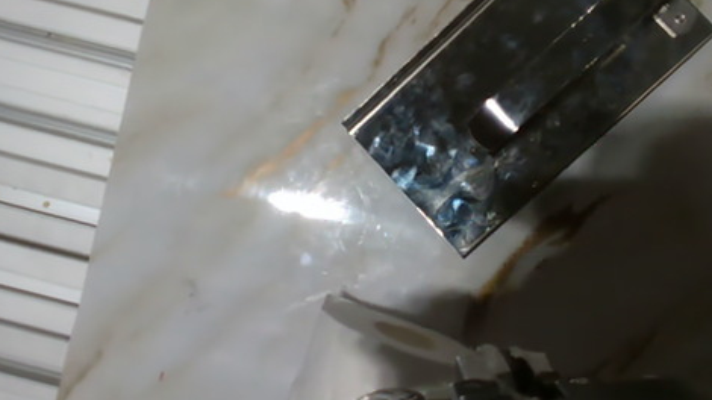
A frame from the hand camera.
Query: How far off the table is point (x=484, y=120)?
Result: about 3 inches
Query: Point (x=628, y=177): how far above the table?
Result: about 0 inches
